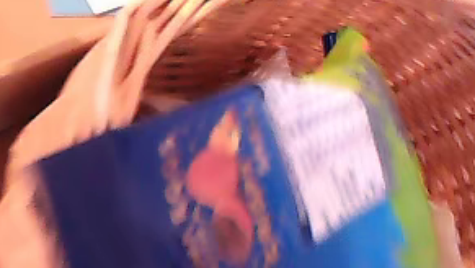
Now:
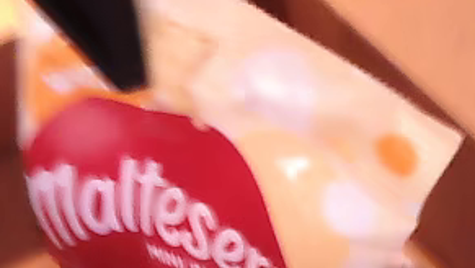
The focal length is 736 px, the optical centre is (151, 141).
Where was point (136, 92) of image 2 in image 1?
out of view
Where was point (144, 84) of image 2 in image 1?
out of view
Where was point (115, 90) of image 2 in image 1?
out of view
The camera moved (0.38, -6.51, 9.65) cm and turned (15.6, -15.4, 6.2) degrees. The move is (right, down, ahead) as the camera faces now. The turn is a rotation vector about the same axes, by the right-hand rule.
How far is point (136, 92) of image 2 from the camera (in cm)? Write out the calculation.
Same point in image 1: out of view, so can't triangulate
Estimated depth ≈ 18.3 cm
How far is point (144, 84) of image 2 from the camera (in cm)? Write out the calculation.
Same point in image 1: out of view, so can't triangulate
Estimated depth ≈ 18.2 cm
